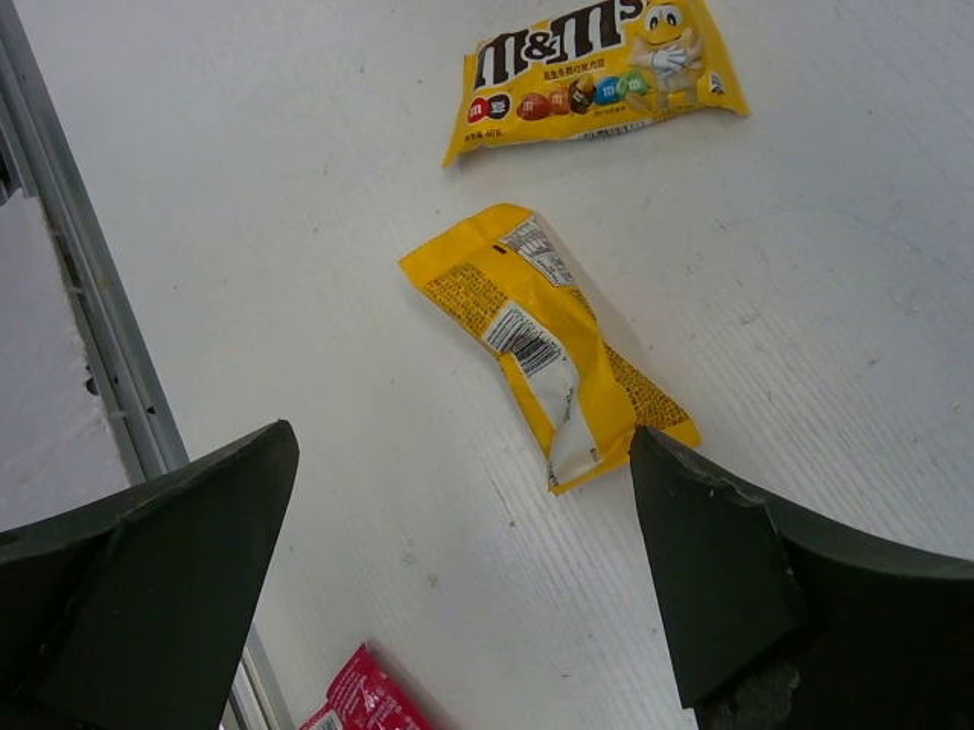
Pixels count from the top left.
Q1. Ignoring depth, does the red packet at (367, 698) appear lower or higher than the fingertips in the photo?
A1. lower

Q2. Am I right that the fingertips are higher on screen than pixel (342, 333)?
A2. no

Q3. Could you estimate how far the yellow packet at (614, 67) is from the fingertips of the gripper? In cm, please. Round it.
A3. 18

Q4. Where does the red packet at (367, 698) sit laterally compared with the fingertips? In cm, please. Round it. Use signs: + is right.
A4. -5

